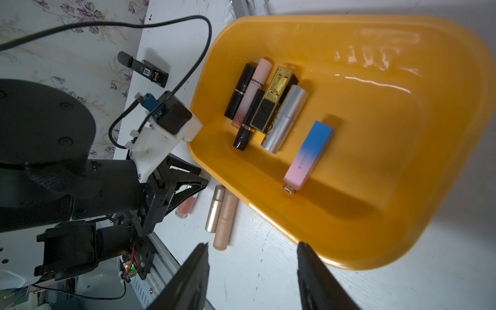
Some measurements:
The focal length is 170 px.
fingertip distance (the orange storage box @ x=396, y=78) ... 7.3 inches
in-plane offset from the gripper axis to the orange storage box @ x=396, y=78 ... right by 5.2 inches; up by 3.0 inches
